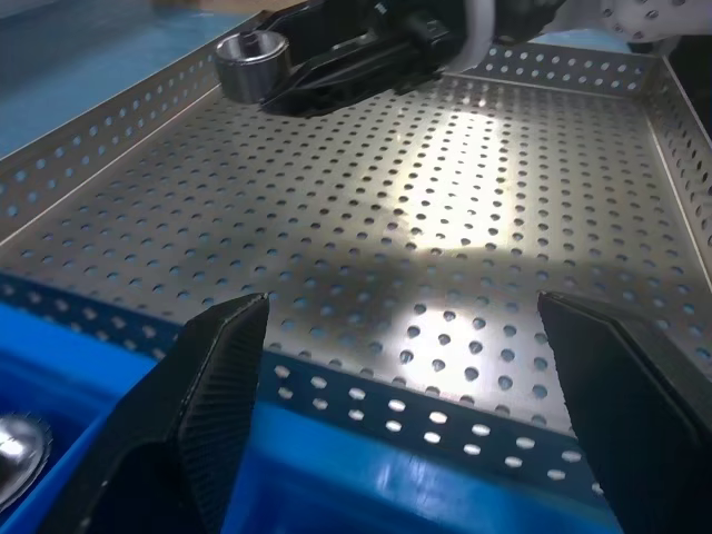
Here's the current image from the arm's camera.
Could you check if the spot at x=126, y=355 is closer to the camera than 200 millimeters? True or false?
True.
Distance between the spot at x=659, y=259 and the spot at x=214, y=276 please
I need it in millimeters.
It's about 259 millimeters.
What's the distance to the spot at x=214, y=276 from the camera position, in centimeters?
Maybe 24.1 centimeters.
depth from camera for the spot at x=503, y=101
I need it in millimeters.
Its depth is about 403 millimeters.
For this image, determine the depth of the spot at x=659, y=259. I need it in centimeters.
Roughly 25.7 centimeters from the viewpoint.
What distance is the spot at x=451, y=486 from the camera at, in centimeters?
Roughly 10.3 centimeters from the viewpoint.
